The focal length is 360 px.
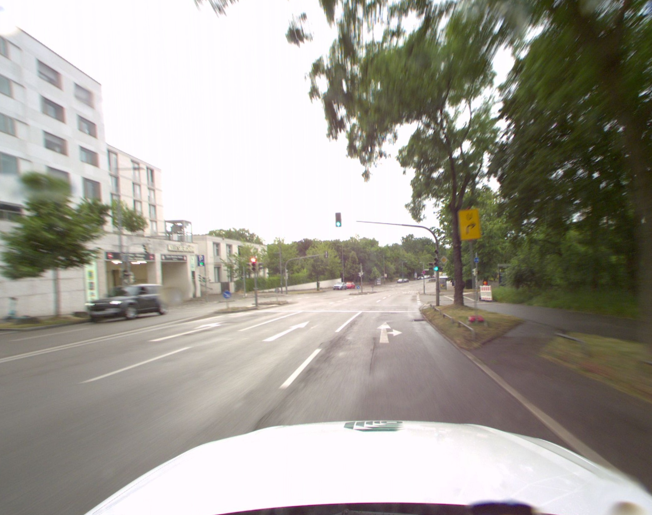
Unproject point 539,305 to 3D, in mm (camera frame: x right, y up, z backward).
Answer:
(10603, -2296, -16450)

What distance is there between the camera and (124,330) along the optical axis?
13471 millimetres

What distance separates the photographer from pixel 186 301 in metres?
46.3

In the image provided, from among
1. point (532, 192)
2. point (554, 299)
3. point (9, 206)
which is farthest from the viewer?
point (9, 206)

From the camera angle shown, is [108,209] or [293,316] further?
[108,209]

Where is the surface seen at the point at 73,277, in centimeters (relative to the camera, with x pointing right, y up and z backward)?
(-1884, -164, -2967)

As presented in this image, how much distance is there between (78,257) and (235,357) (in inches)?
659

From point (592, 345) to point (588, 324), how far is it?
4.41m

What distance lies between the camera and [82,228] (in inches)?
815

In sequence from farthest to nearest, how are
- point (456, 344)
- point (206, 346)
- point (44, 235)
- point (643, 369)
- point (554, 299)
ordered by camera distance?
point (44, 235) > point (554, 299) > point (206, 346) > point (456, 344) > point (643, 369)

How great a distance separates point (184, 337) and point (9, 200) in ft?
94.2

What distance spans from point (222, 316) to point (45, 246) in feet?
30.6

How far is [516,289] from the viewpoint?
71.9 ft

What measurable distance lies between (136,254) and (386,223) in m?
26.3

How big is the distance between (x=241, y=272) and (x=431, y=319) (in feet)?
156

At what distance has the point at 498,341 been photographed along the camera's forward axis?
8.82 meters

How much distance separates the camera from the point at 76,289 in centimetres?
2996

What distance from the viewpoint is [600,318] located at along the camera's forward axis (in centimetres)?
1085

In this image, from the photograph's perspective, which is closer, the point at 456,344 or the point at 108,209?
the point at 456,344

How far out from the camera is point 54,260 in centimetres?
1933

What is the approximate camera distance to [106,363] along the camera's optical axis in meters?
7.65

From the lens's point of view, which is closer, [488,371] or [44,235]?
[488,371]

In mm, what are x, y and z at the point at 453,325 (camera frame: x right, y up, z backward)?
(4028, -2090, -10658)
